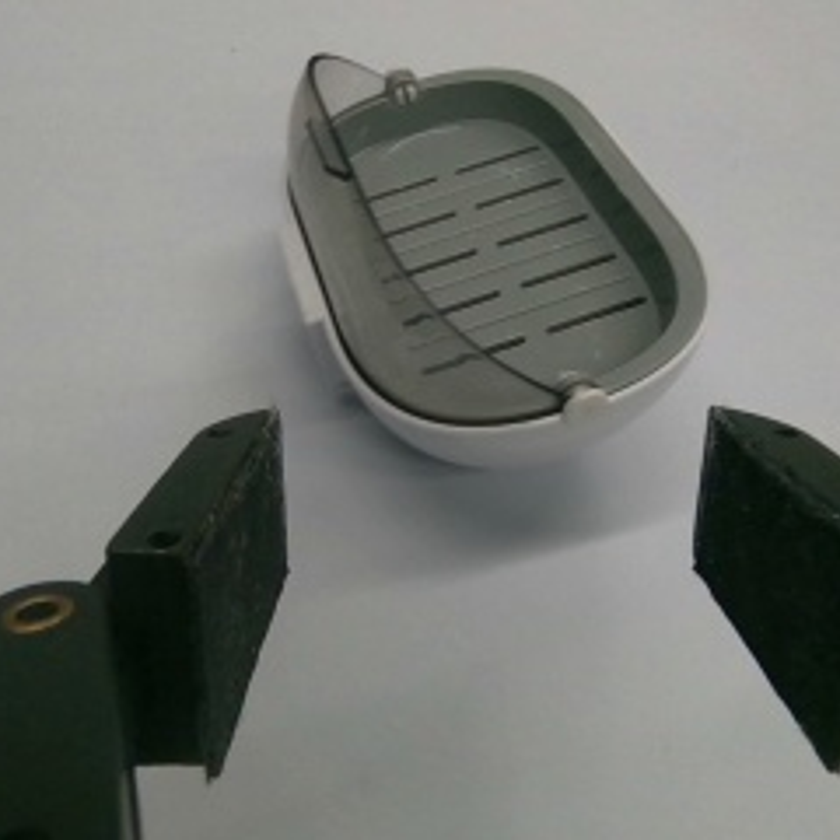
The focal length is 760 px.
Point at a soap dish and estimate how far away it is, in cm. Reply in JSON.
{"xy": [495, 264], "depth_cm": 20.0}
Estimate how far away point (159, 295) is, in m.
0.22
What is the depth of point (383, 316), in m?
0.17
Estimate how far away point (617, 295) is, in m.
0.19
